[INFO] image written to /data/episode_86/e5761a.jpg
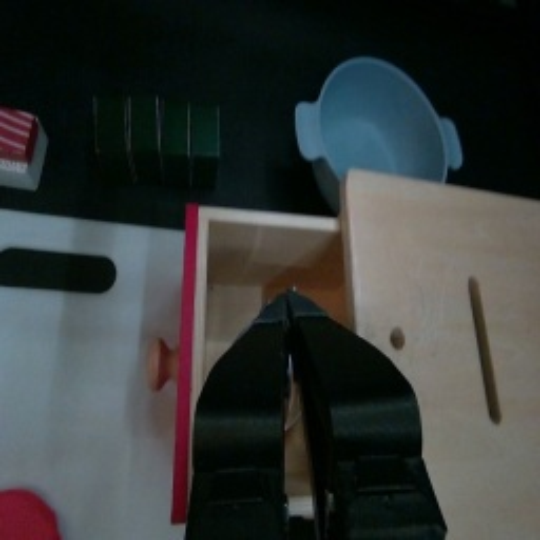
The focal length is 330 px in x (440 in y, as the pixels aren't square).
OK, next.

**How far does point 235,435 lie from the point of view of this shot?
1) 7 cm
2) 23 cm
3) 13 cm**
1

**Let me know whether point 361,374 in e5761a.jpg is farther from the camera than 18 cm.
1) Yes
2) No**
2

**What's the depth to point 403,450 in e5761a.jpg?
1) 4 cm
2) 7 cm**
2

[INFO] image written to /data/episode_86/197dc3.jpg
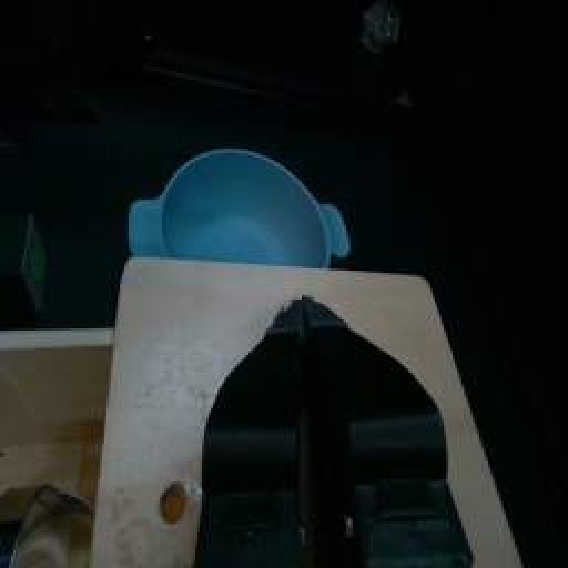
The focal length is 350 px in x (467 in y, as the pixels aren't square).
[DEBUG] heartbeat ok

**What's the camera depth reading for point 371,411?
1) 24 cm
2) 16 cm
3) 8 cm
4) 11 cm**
3

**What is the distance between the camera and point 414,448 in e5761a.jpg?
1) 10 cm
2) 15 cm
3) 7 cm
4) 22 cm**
3

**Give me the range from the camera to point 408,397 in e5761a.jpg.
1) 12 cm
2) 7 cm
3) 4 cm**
2

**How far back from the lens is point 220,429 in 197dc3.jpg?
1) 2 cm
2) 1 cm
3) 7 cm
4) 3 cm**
3

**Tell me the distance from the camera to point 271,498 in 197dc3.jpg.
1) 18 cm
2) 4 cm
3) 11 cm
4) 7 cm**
4

